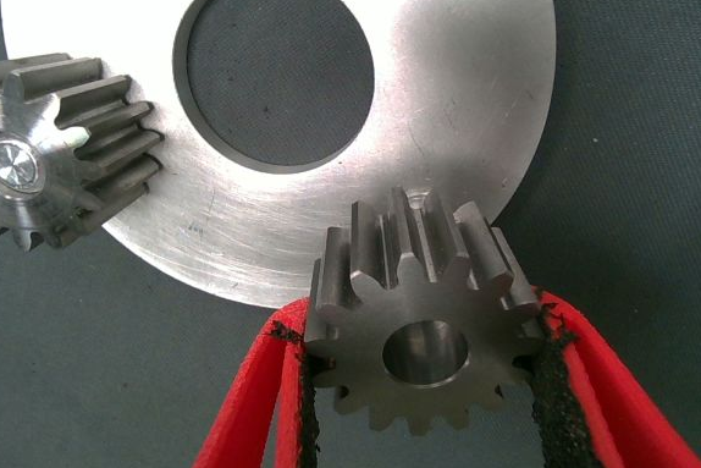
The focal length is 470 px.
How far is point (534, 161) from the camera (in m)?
0.13
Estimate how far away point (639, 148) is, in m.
0.13
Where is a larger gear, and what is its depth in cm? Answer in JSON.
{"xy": [421, 314], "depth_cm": 7.8}
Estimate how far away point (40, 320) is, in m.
0.15
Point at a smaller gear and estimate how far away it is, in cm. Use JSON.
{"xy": [70, 163], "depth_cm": 9.7}
